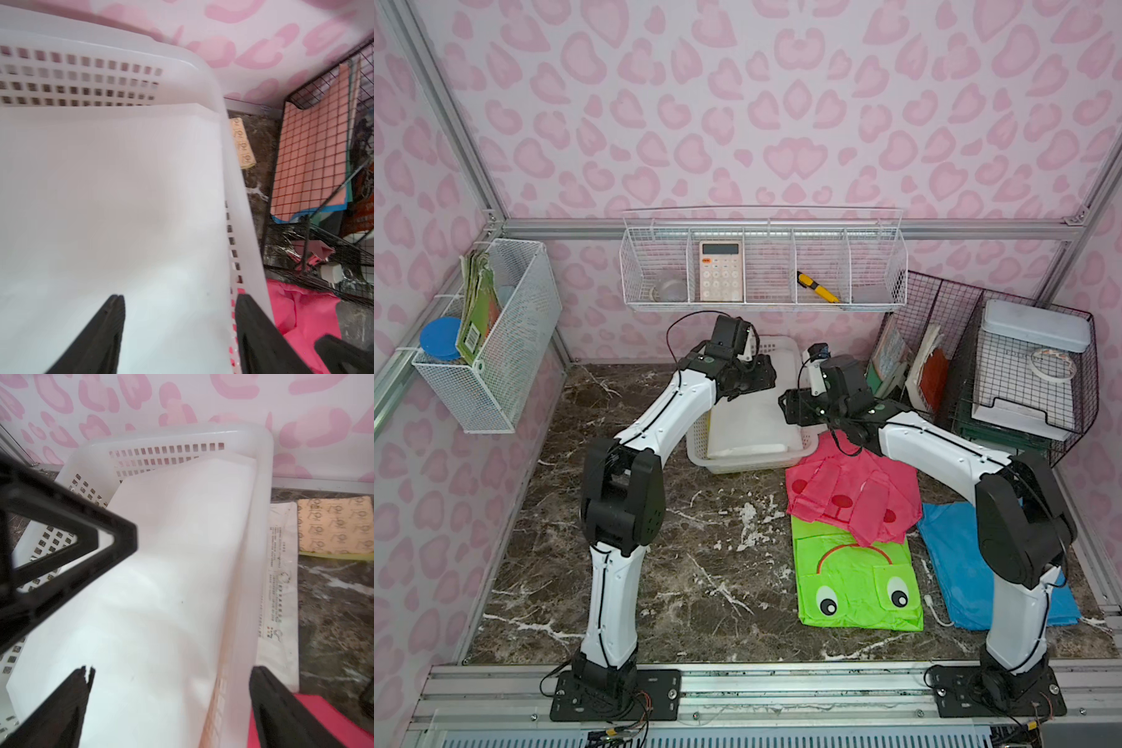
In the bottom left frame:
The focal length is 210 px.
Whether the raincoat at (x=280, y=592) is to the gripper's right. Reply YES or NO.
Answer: YES
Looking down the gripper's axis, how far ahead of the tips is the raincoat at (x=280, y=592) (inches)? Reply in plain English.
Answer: To be level with the raincoat at (x=280, y=592), the gripper must still advance 5.3 in.
